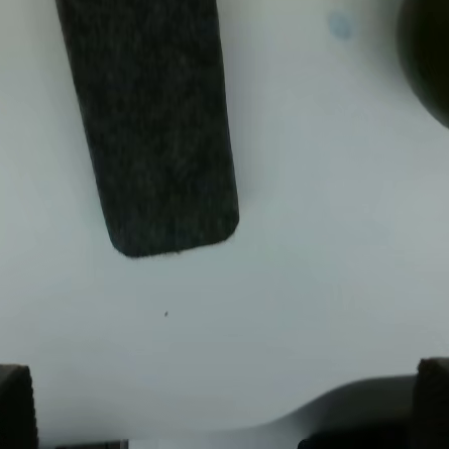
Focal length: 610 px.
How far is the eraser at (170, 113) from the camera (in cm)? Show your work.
Physical span ≈ 4.8 cm
Edge pixels: (84, 124), (226, 106)
Span in the image = √((226 - 84)² + (124 - 106)²) = 143 px
Depth = focal length · physical span / span in the image = 610 · 4.8 / 143 = 20.5 cm
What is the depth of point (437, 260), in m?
0.28
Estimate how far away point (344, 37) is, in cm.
22.6
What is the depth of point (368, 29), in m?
0.23
